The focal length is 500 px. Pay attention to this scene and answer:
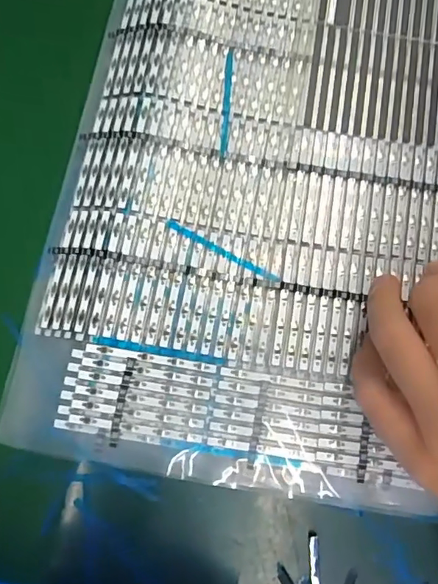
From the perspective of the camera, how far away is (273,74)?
274 mm

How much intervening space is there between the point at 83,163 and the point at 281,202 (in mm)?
103

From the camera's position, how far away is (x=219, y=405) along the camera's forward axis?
23.1 cm

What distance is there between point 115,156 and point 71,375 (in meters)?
0.110

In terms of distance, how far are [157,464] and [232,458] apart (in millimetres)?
34

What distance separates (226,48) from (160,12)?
0.128ft

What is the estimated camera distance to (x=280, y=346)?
0.235m

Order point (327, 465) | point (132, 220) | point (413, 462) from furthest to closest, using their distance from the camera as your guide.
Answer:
point (132, 220) > point (327, 465) > point (413, 462)

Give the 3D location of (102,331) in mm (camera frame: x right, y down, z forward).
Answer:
(-53, 19, 241)

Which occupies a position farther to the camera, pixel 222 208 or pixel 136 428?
pixel 222 208

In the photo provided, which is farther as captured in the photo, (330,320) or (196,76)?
(196,76)

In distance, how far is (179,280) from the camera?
0.247m

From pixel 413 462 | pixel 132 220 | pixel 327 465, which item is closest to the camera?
pixel 413 462

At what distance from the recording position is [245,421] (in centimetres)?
22.8

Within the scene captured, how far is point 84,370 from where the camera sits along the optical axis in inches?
9.34

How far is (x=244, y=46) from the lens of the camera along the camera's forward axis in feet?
0.914

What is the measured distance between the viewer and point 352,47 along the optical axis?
10.79 inches

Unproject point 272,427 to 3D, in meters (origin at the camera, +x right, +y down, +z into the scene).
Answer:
(0.025, 0.063, 0.226)

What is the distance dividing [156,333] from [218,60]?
14.8 cm

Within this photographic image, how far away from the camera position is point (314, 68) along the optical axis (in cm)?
27.3

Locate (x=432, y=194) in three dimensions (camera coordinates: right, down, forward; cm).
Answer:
(11.0, -5.0, 24.9)

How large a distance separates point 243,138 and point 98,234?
8.8 centimetres

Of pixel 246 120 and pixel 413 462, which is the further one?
pixel 246 120
